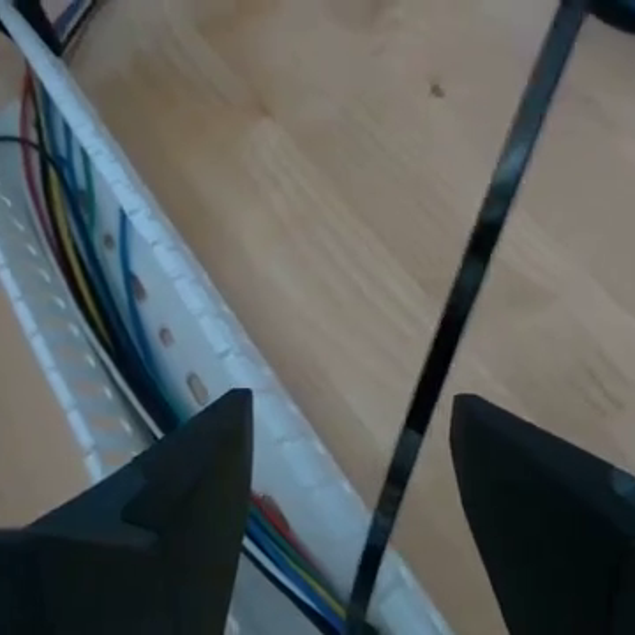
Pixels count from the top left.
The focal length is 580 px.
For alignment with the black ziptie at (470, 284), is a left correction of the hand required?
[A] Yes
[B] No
[B] No
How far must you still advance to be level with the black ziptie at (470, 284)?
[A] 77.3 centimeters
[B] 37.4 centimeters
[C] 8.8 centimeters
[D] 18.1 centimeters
[C] 8.8 centimeters
